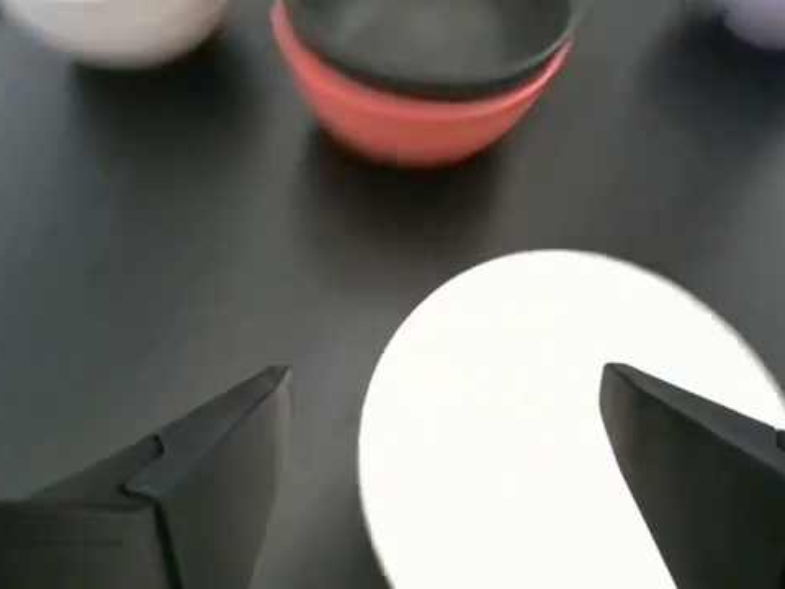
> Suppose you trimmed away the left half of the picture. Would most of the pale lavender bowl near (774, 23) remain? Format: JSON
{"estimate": "yes"}
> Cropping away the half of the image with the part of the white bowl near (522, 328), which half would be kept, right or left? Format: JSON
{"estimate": "left"}
